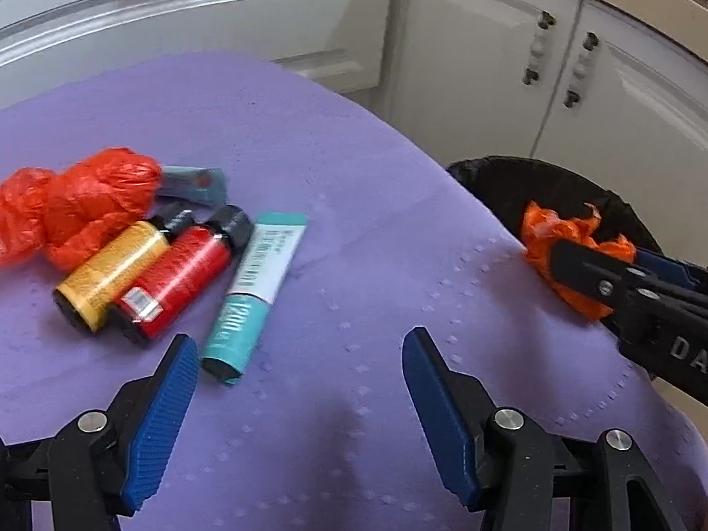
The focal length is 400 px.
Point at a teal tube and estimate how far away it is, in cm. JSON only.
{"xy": [277, 233], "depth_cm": 17.7}
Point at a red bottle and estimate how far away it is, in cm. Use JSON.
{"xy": [208, 247], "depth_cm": 15.8}
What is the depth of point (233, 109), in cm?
27.1
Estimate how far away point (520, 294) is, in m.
0.16
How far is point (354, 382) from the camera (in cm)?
13.9
